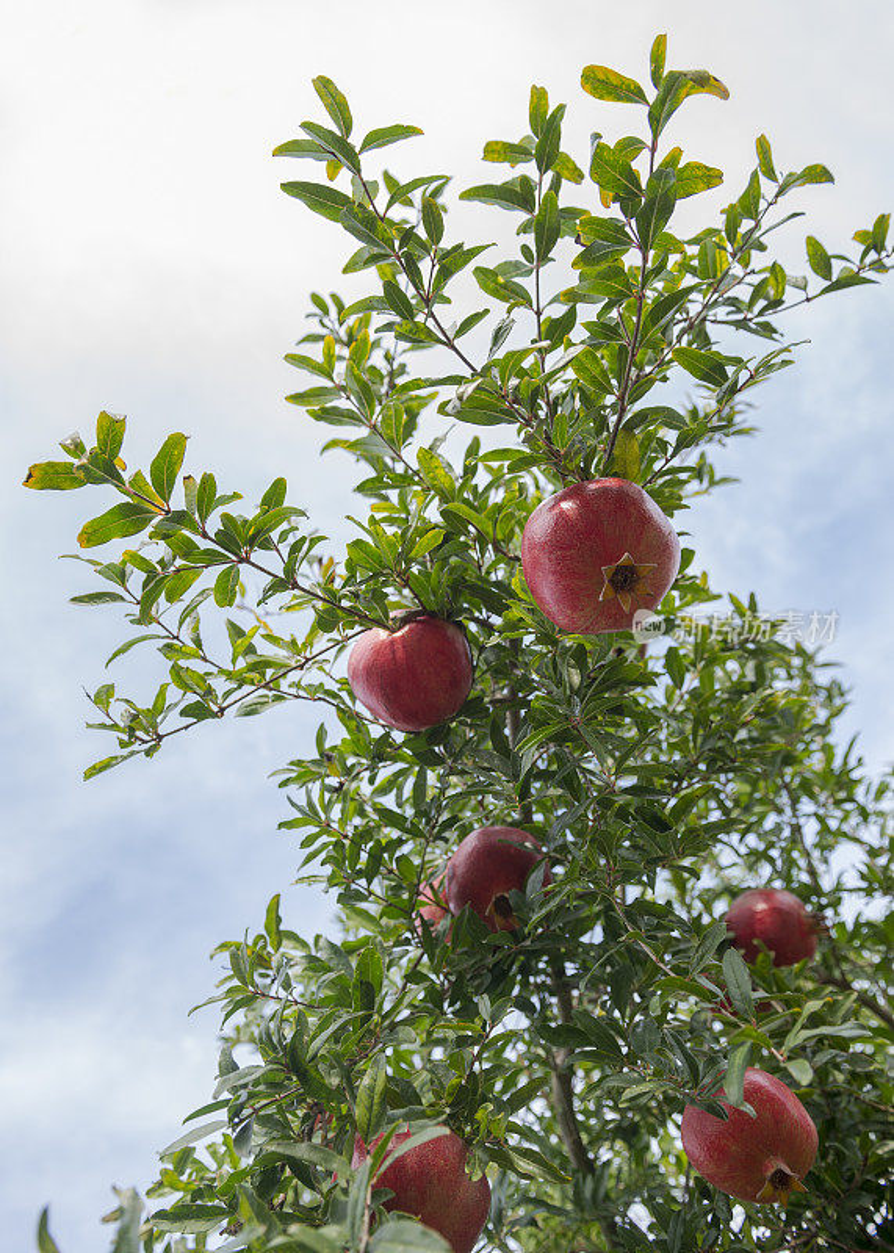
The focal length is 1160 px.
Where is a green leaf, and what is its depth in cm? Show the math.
Pixel: (371, 1100)
Endpoints: (365, 1142), (379, 1056)
Size in the image = √((379 − 365)² + (1142 − 1056)²) = 87 px
Real size ≈ 4.6 cm
Distance from the camera = focal length × real size / size in the image = 1160 × 4.6 / 87 = 61.3 cm
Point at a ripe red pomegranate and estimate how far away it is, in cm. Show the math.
Pixel: (598, 555)
Endpoints: (534, 597), (663, 514)
Size in the image = √((663 − 534)² + (597 − 514)²) = 153 px
Real size ≈ 9.4 cm
Distance from the camera = focal length × real size / size in the image = 1160 × 9.4 / 153 = 71.3 cm
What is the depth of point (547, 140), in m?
0.73
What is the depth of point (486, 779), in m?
0.85
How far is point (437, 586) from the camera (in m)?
0.87
